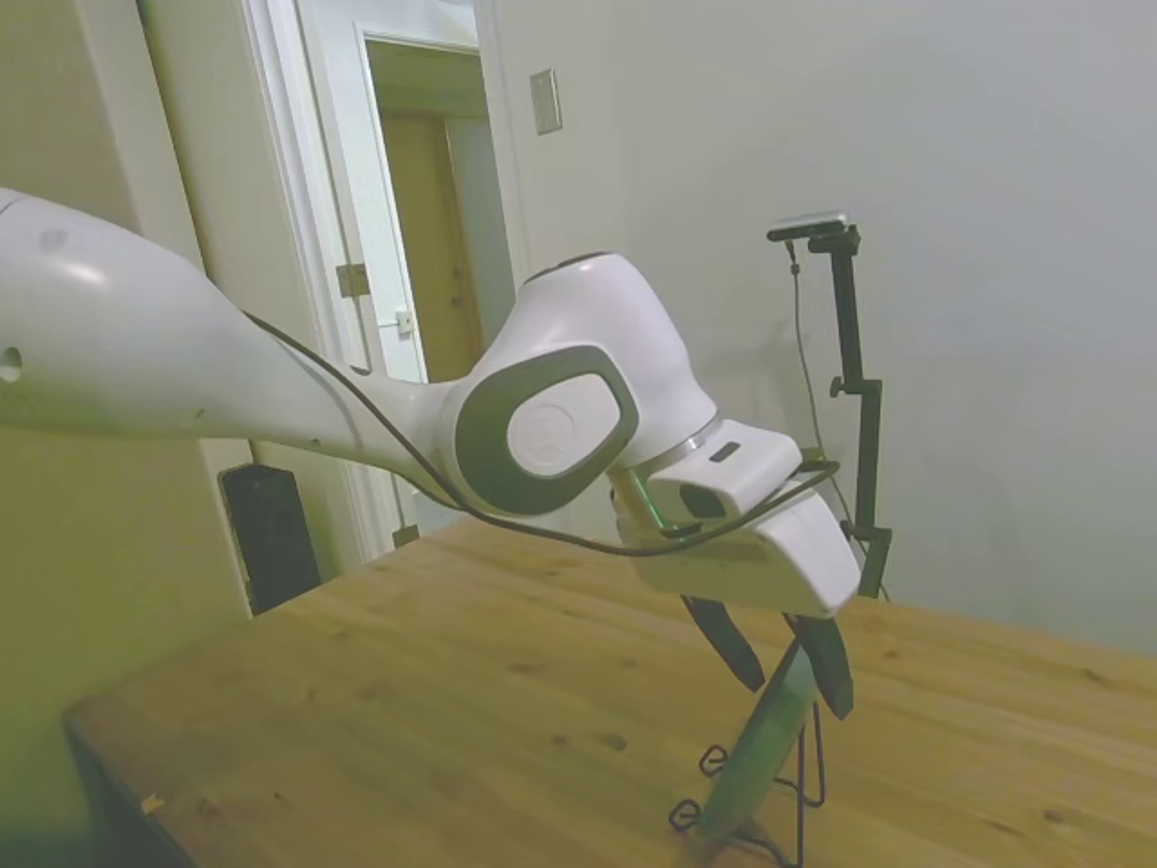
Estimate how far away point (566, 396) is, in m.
0.396
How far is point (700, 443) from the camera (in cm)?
44.4
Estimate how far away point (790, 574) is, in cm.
41.8
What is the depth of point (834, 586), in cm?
40.8
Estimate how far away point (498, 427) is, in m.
0.384
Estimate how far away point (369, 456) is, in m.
0.481
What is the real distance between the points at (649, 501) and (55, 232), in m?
0.336
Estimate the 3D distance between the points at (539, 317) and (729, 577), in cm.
21.2
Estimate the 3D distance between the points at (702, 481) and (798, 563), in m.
0.070
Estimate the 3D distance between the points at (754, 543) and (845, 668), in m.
0.118
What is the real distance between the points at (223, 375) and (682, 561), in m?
0.319
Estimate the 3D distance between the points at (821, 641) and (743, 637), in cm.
10.1
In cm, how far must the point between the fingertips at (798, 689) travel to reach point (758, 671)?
4.1
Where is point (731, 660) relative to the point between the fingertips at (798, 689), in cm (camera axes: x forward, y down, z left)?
3.1, -1.1, 4.2
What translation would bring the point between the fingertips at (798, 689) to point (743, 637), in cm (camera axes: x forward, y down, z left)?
3.2, -2.9, 3.2
